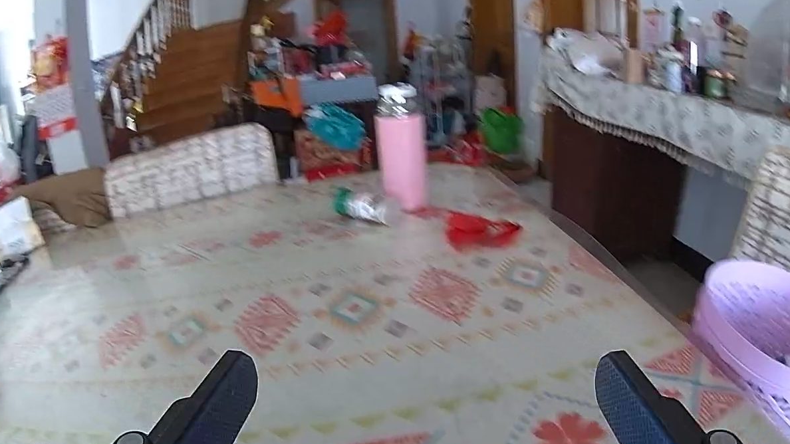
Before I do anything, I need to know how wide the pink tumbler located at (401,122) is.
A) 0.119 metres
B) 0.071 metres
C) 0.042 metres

B)

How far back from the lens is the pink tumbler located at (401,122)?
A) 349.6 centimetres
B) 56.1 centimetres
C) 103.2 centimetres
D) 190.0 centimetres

B)

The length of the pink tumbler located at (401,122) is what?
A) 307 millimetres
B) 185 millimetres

B)

